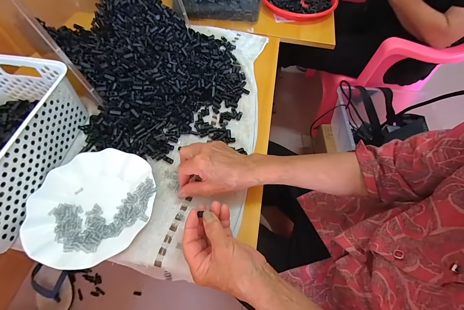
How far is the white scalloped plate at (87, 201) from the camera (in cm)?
38.0
